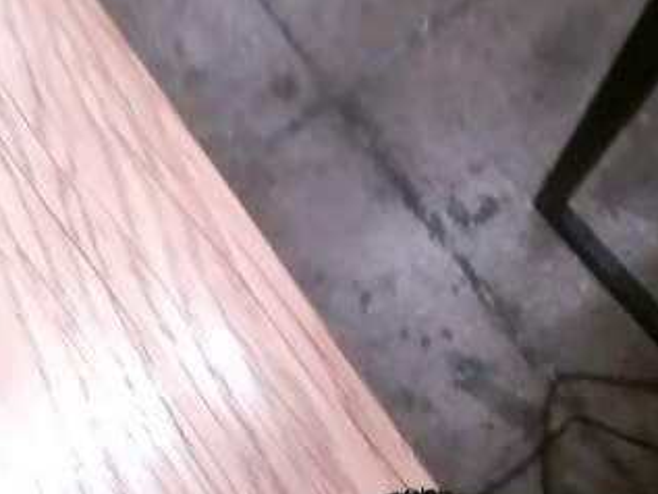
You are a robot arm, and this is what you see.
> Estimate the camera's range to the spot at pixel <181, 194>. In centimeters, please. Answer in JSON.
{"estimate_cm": 10.6}
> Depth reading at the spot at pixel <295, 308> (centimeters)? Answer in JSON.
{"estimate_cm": 10.0}
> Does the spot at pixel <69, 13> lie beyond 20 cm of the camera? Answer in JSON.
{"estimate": false}
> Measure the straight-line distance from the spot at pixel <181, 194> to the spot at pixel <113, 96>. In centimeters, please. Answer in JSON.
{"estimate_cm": 2.1}
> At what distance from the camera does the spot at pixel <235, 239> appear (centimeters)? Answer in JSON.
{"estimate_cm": 10.3}
